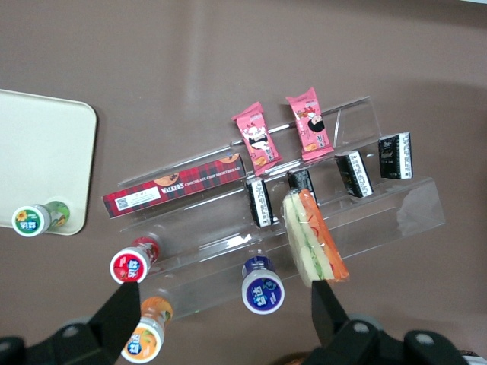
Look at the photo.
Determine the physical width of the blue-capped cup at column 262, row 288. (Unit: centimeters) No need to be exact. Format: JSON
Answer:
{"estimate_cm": 5}
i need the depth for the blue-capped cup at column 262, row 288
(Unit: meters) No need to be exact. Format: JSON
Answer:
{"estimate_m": 0.38}
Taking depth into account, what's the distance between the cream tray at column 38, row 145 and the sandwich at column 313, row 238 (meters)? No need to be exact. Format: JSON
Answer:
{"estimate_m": 0.55}
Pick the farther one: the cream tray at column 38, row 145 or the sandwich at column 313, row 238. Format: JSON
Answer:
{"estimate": "cream tray"}
